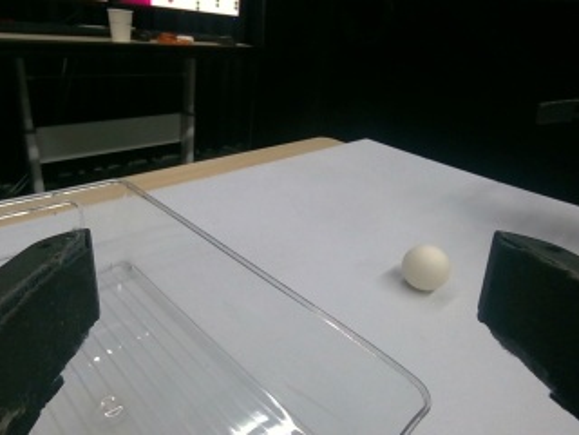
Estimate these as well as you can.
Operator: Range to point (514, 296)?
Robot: 7.3 centimeters
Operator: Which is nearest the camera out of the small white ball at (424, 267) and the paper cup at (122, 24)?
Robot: The small white ball
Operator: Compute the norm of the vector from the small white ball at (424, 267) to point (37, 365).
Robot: 32.3 centimeters
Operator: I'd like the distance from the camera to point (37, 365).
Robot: 6.2 centimeters
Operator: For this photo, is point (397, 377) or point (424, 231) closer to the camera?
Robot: Point (397, 377)
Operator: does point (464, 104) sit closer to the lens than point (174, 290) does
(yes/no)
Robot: No
